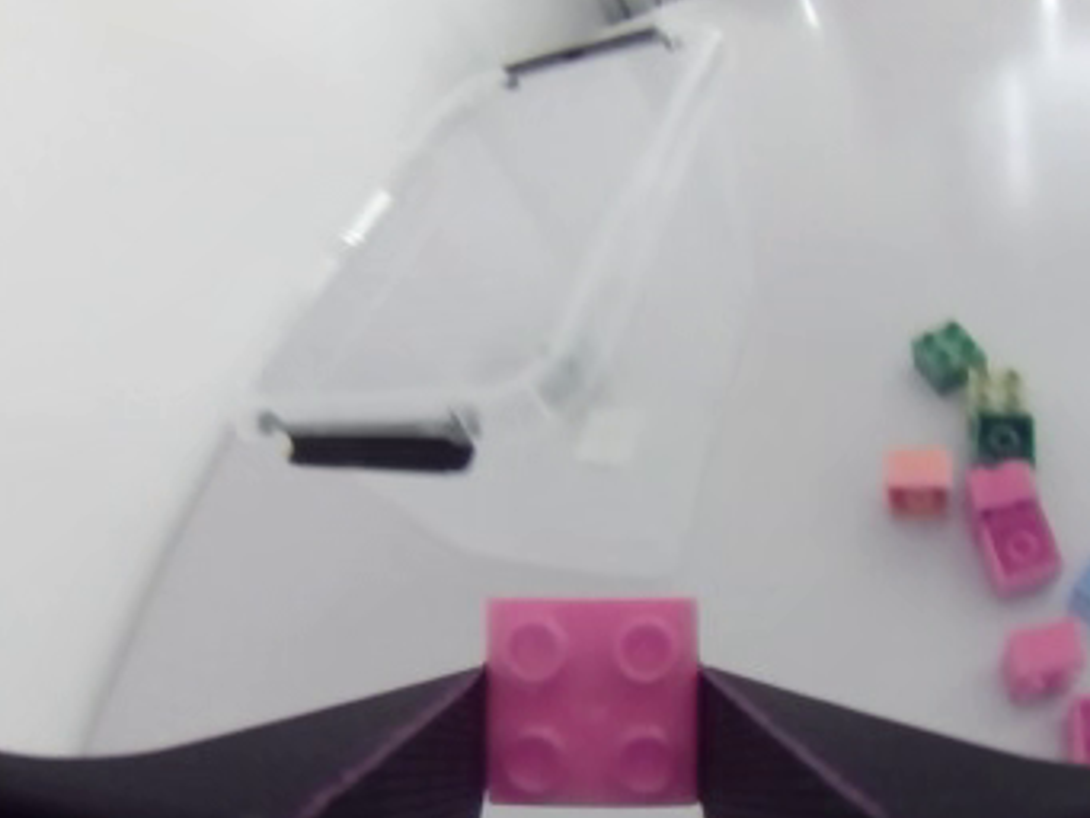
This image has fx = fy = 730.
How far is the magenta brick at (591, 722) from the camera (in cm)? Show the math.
True size ≈ 2.8 cm
Edges: (591, 602), (591, 803)
Size in the image = 803 − 602 = 201 px
Distance from the camera = focal length × true size / size in the image = 730 × 2.8 / 201 = 10.2 cm
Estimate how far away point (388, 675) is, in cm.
40.5
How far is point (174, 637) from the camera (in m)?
0.51
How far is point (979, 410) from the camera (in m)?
0.32
